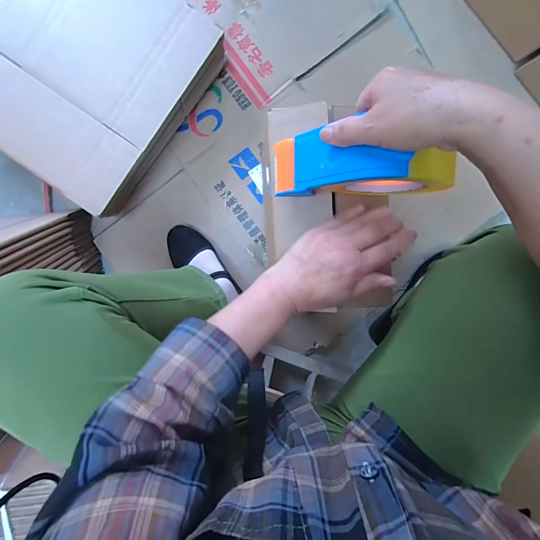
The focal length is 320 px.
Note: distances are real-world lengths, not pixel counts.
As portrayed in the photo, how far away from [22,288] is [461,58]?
858 millimetres

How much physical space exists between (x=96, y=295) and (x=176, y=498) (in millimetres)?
202

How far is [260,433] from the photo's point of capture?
37.9cm

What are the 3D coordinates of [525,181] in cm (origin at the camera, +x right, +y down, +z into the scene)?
(15.8, -5.6, 20.0)

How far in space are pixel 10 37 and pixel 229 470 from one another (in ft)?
2.477

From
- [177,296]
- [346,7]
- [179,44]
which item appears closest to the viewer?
[177,296]

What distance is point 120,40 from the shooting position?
0.517m

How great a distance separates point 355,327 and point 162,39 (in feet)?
2.158

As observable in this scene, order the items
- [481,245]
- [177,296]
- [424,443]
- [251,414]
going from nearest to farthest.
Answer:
[481,245] → [424,443] → [251,414] → [177,296]

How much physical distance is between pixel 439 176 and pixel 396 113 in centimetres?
9.3

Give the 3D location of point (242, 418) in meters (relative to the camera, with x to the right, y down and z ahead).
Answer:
(-0.034, 0.174, 0.400)

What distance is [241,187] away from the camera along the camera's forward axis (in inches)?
25.64

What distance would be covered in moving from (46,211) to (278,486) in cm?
69.0

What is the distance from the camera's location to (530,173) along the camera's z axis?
195mm

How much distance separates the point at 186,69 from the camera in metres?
0.532

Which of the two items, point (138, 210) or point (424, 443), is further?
point (138, 210)

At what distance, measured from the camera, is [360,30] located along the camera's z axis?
61.2 centimetres

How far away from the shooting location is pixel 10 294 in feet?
0.904

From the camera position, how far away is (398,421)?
35.7 cm

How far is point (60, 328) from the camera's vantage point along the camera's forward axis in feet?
0.985

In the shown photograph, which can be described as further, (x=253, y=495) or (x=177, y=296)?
(x=177, y=296)

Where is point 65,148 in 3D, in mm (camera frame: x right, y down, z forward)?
(-357, -215, 537)

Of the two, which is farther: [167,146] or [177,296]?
[167,146]
